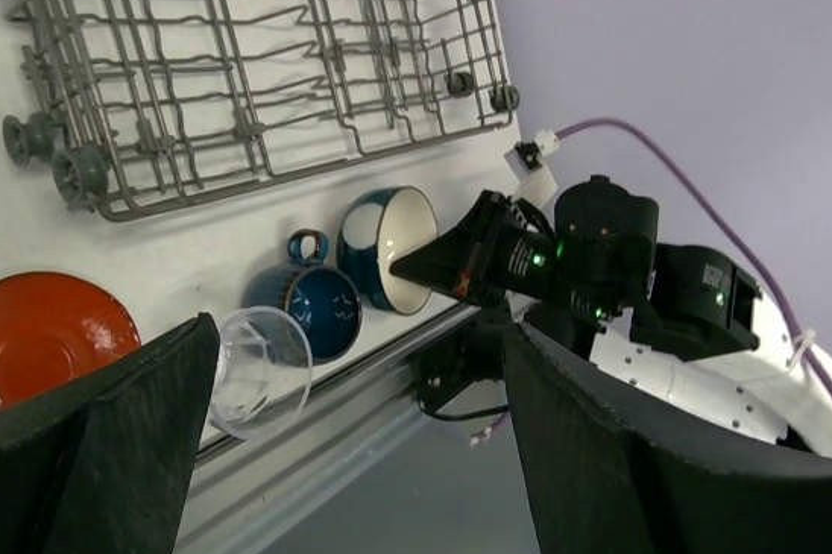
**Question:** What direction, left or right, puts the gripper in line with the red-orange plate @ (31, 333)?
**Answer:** left

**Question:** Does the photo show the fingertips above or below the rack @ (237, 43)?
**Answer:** below

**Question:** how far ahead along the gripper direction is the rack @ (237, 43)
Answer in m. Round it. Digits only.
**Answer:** 0.36

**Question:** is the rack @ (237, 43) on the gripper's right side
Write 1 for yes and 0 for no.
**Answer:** 0

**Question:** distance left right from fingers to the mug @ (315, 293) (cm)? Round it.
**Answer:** 5 to the left

